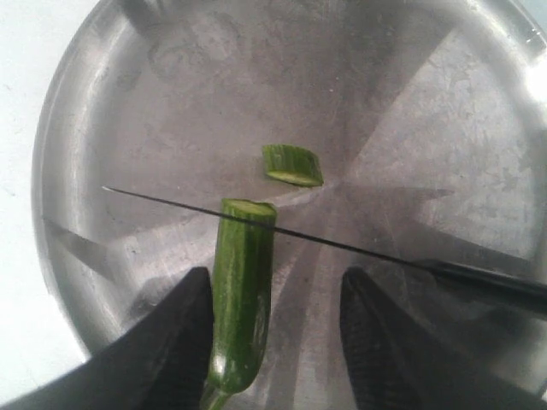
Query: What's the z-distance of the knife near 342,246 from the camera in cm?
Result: 19.9 cm.
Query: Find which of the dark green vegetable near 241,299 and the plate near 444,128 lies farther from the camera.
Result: The plate.
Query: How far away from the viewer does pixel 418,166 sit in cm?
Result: 21.1 cm.
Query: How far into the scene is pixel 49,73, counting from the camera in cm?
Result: 19.6 cm.
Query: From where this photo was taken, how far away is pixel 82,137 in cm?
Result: 18.8 cm.
